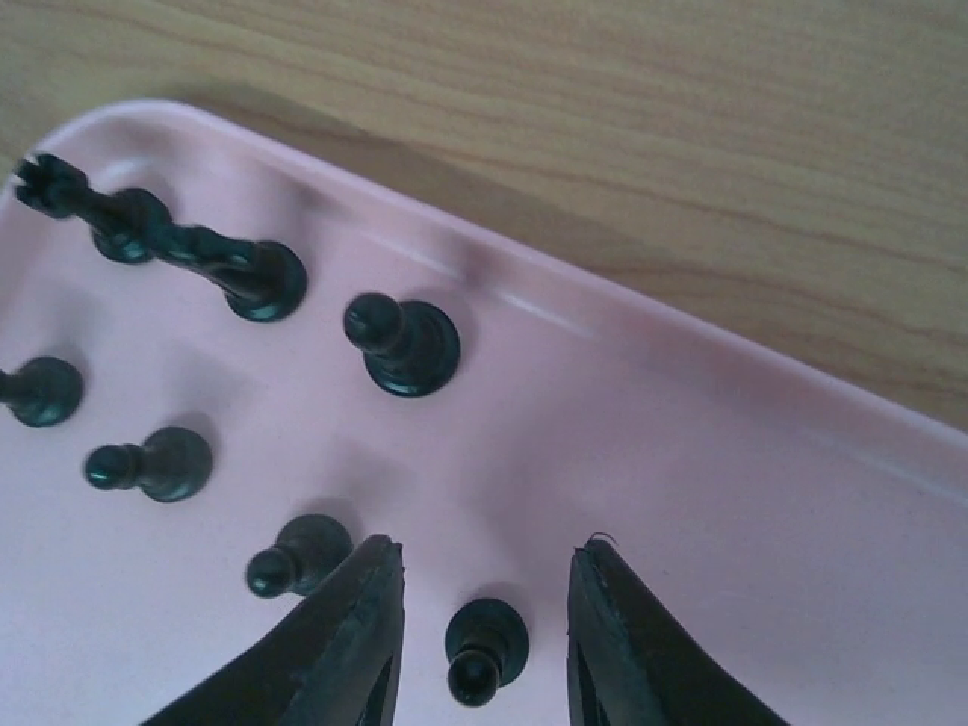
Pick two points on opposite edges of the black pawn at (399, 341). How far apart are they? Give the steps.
True span: about 1.8 cm
Edge pixels: (364, 363), (445, 315)
Span in the image = sqrt((445 - 364)^2 + (363 - 315)^2) = 94 px
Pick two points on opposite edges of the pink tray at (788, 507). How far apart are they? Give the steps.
True span: about 16.6 cm
Edge pixels: (77, 412), (911, 412)
Span in the image = 911 - 77 = 834 px
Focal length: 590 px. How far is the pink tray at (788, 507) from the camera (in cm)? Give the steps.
Distance from the camera = focal length * true span / span in the image = 590 * 16.6 / 834 = 11.7 cm
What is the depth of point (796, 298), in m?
0.116
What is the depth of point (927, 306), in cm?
11.3
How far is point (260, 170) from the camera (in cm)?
12.8
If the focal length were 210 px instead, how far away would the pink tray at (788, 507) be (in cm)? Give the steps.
Distance from the camera = focal length * true span / span in the image = 210 * 16.6 / 834 = 4.2 cm
